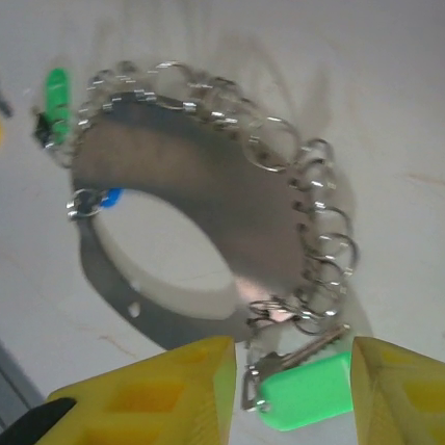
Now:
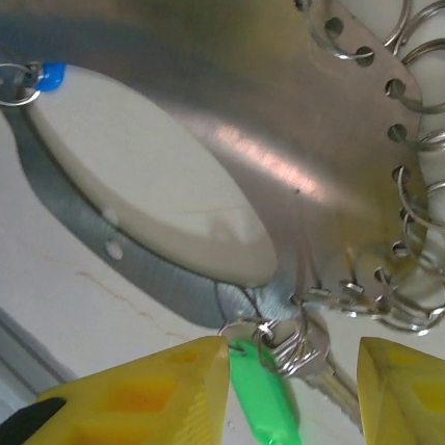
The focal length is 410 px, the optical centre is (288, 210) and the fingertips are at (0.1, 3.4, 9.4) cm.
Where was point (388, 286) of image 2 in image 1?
[299, 301]
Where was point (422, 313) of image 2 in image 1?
[320, 317]
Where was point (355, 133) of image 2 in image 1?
[277, 209]
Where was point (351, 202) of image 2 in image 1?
[278, 250]
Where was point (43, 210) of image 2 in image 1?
[88, 289]
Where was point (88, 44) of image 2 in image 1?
[138, 177]
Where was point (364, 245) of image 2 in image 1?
[286, 276]
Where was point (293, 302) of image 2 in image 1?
[248, 322]
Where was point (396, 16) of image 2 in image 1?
[294, 150]
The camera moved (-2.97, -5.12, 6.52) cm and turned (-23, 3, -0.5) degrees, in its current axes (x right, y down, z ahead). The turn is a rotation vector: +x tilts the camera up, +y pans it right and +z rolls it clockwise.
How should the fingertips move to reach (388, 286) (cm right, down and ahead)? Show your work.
Match in image 1: (299, 301)
Lens distortion: small
Corrected for the turn = (299, 301) rotated by (23, -3, 0.5) degrees = (277, 134)
Shift in y = 134 − 286 = -152 px
Pixels from centre = 134 − 210 = -76 px
Depth = (focal length × move down − pixels from centre × move ahead) / shift = (410 × (-5.12) − (-76) × 6.52) / (-152) = (-2099.2 − (-495.52)) / (-152) = -1603.68 / (-152) = 10.6 cm
Right of the camera = (x − centre x) × depth / focal length = (388 − 288) × 10.6 / 410 = 2.6 cm
Down from the camera = (y − centre y) × depth / focal length = (286 − 210) × 10.6 / 410 = 2.0 cm
From the fingertips = (right, down, depth) − fingertips = (2.6, 2.0, 10.6) − (0.1, 3.4, 9.4) = (2.5, -1.4, 1.2) cm
Between the fingers? no
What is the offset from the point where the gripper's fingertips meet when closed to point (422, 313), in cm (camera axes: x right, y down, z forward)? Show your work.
Match in image 1: (320, 317)
Lens distortion: small
Corrected for the turn = (320, 317) rotated by (23, -3, 0.5) degrees = (298, 150)
Shift in y = 150 − 313 = -163 px
Pixels from centre = 150 − 210 = -60 px
Depth = (focal length × move down − pixels from centre × move ahead) / shift = (410 × (-5.12) − (-60) × 6.52) / (-163) = (-2099.2 − (-391.2)) / (-163) = -1708 / (-163) = 10.5 cm
Right of the camera = (x − centre x) × depth / focal length = (422 − 288) × 10.5 / 410 = 3.4 cm
Down from the camera = (y − centre y) × depth / focal length = (313 − 210) × 10.5 / 410 = 2.6 cm
From the fingertips = (right, down, depth) − fingertips = (3.4, 2.6, 10.5) − (0.1, 3.4, 9.4) = (3.3, -0.8, 1.1) cm
Between the fingers? maybe
